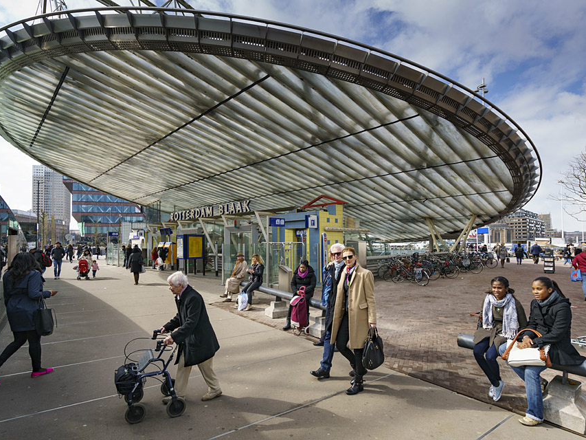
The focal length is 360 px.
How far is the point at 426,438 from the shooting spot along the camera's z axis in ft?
10.5

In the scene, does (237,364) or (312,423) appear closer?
(312,423)

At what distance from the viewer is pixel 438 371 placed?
4.79 metres

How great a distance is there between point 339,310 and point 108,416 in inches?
103

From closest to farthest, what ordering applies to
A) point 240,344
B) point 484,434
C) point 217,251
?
point 484,434 < point 240,344 < point 217,251

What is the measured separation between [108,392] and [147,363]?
1.15 metres

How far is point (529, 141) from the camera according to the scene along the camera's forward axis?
44.3 feet

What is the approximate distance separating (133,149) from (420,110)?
45.4 ft

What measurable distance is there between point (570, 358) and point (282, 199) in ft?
71.8

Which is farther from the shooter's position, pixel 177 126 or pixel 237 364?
pixel 177 126

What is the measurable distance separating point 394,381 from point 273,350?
6.42 feet

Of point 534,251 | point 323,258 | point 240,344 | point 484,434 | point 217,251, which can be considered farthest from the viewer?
point 534,251

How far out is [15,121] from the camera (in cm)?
1595

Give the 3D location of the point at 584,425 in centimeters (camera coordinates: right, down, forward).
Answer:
(258, 182, 329)

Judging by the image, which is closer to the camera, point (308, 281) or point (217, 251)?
point (308, 281)

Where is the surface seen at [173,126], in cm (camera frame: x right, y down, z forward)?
(-485, -380, 1453)

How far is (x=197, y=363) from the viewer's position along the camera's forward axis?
3.70m

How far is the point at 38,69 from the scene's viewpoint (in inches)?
425

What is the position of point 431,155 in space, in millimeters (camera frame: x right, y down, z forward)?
(5556, -2588, 14774)

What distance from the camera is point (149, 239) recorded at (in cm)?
2750

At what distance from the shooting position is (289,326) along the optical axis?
276 inches

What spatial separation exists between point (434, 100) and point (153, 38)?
310 inches

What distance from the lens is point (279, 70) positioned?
1027cm
